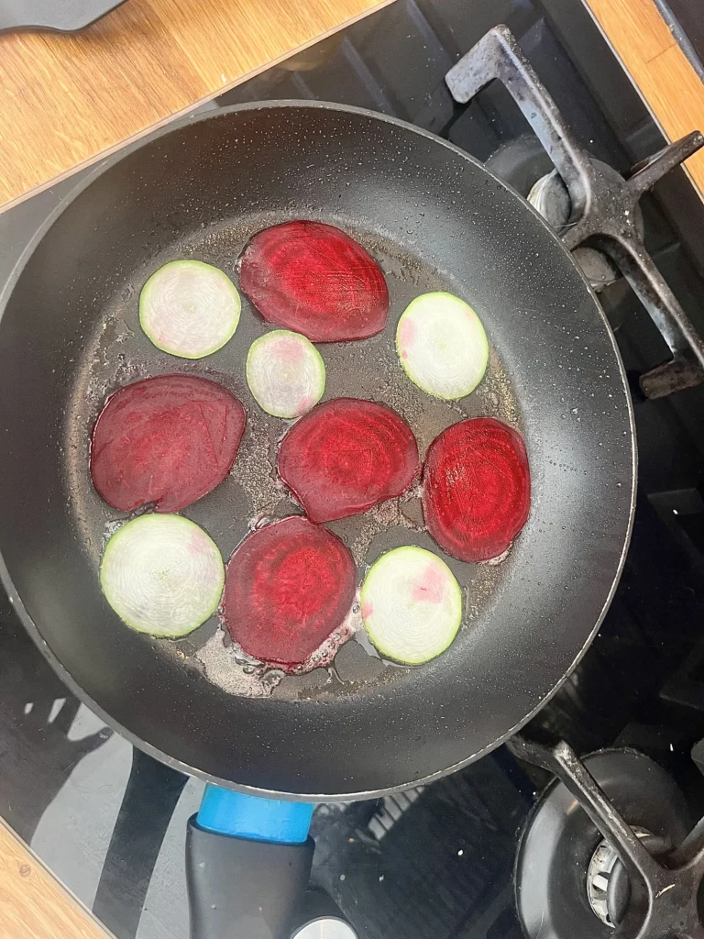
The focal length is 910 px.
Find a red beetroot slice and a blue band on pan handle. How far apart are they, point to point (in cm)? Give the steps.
Red beetroot slice: pixel (165, 442), depth ≈ 37.5 cm
Blue band on pan handle: pixel (253, 816), depth ≈ 35.3 cm
Gap across the image ≈ 15.1 cm
Depth gap = 37.5 - 35.3 = 2.2 cm
Total distance = √(gap across the image² + depth gap²) = √(15.1² + 2.2²) = 15.3 cm
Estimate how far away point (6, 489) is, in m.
0.340
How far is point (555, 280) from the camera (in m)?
0.390
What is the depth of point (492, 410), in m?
0.423
